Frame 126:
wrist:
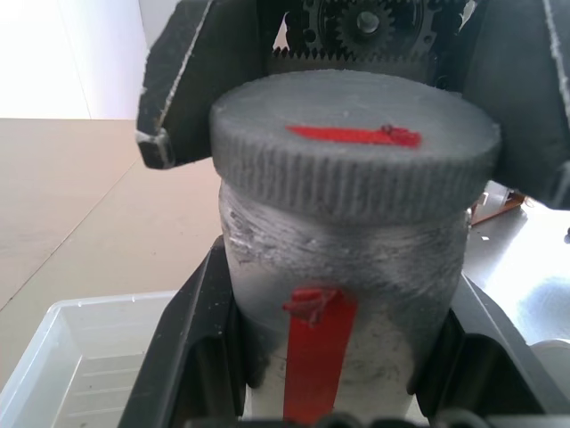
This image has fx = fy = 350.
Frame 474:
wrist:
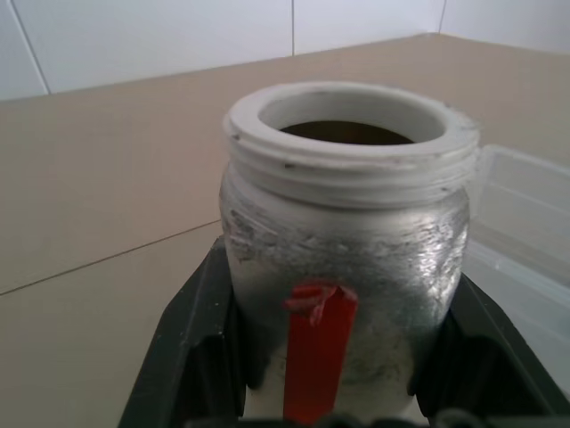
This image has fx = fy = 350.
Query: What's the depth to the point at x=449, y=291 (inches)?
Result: Its depth is about 2.4 inches.
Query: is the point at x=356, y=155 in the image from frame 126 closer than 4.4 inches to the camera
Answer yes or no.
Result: Yes
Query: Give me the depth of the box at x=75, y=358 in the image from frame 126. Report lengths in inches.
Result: The box at x=75, y=358 in the image from frame 126 sits about 9.1 inches away.
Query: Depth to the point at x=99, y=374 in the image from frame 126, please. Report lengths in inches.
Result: About 8.9 inches from the camera.
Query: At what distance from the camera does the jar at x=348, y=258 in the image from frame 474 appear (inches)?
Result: Roughly 2.1 inches.
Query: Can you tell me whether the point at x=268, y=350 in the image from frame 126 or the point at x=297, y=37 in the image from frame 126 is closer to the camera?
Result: Closer: the point at x=268, y=350 in the image from frame 126
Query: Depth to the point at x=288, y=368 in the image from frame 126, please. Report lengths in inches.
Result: 2.4 inches.
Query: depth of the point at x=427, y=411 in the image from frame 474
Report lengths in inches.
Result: 2.7 inches from the camera.
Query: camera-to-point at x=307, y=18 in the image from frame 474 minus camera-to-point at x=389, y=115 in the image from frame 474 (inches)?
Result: The gap is 21.2 inches.
